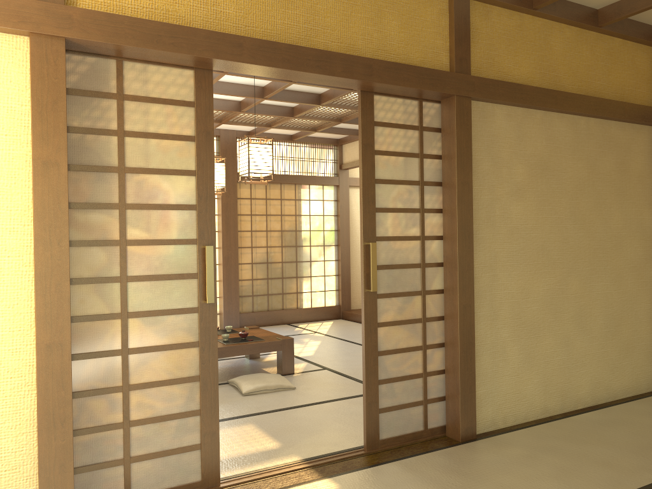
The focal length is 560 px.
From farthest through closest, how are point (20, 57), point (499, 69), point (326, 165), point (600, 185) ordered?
point (326, 165)
point (600, 185)
point (499, 69)
point (20, 57)

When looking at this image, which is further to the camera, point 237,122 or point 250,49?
point 237,122

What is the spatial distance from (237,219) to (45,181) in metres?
6.13

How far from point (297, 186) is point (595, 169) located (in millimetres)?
5368

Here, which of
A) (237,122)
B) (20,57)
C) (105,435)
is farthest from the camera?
(237,122)

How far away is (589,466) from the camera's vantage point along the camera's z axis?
319cm

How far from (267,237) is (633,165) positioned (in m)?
5.46

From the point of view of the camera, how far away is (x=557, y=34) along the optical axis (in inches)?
165

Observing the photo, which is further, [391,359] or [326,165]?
[326,165]

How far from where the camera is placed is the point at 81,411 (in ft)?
8.87

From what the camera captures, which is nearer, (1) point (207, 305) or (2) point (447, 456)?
(1) point (207, 305)

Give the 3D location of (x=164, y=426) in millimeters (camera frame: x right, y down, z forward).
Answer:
(-827, 934, 2892)

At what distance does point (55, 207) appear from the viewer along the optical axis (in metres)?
2.49

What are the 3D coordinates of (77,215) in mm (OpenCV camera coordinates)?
(-1184, -138, 2695)

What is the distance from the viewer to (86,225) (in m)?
2.71

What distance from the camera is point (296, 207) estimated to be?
29.8ft

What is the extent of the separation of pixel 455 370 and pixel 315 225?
5.79 m

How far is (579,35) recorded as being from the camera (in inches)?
169

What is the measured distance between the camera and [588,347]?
435cm

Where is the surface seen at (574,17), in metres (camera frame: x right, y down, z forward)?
(1.83, -1.67, 4.17)

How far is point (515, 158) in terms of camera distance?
3959mm

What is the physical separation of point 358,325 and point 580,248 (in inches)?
185

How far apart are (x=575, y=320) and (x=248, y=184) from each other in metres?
5.59
